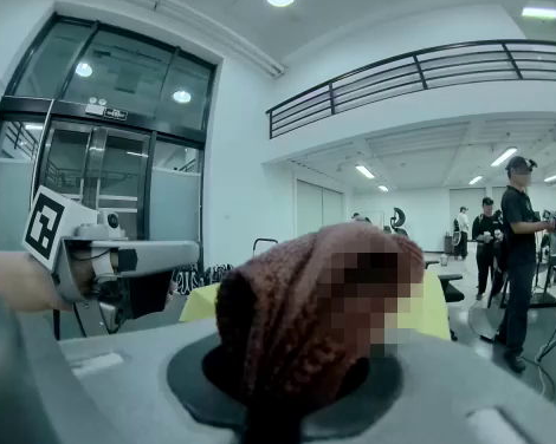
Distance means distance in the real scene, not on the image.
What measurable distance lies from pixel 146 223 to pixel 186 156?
1.403 meters

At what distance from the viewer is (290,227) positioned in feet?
14.986

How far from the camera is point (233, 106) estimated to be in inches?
126.45

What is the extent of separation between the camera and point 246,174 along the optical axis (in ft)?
11.683

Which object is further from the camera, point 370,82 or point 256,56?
point 256,56

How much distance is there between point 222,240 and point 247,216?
71.2 cm

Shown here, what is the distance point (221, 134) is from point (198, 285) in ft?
8.830

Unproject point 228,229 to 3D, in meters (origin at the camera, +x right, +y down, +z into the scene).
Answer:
(-0.920, 0.146, 3.302)

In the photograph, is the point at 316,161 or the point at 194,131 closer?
the point at 194,131

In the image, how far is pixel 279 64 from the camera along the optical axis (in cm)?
344.7

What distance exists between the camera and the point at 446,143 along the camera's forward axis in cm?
244.6

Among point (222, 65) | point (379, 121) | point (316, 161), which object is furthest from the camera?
point (316, 161)

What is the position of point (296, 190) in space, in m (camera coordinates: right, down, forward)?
(0.489, -0.844, 4.728)

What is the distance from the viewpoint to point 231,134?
322.8 centimetres

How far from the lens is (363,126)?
7.515 feet

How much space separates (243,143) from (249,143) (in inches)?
5.89

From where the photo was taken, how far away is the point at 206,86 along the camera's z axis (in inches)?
123.09

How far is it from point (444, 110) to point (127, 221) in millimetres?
4693

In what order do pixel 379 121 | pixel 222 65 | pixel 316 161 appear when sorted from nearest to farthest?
pixel 379 121
pixel 222 65
pixel 316 161

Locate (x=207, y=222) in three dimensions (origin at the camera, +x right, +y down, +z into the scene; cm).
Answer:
(-123.6, 1.4, 304.6)

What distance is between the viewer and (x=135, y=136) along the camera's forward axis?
2.288 metres

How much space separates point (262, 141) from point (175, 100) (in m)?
1.956

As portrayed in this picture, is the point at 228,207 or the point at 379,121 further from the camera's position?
the point at 228,207
